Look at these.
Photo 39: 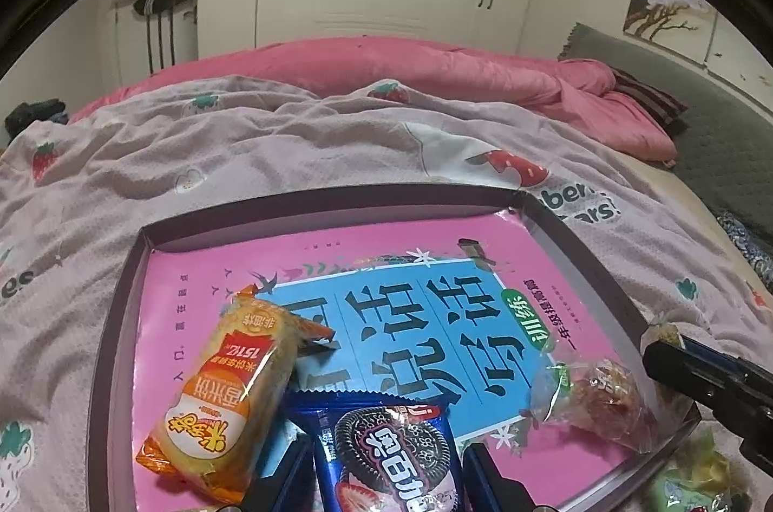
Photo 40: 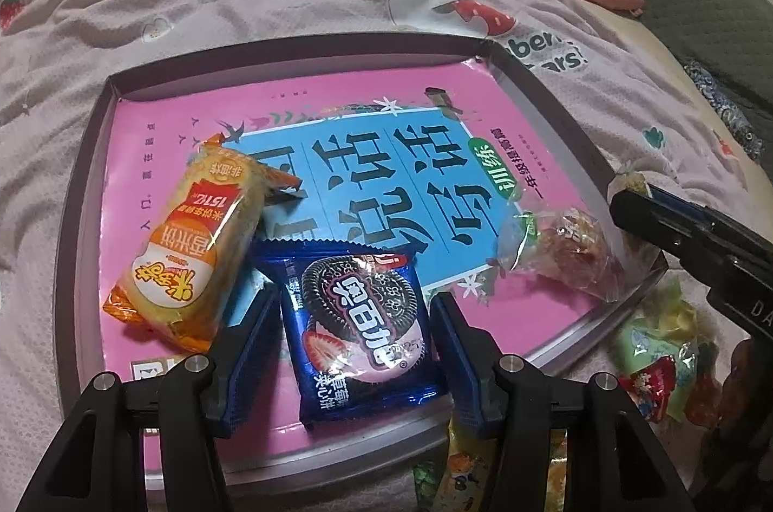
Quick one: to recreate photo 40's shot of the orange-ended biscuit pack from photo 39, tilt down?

yes

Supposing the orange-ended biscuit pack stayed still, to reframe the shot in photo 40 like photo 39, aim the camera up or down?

up

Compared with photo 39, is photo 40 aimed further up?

no

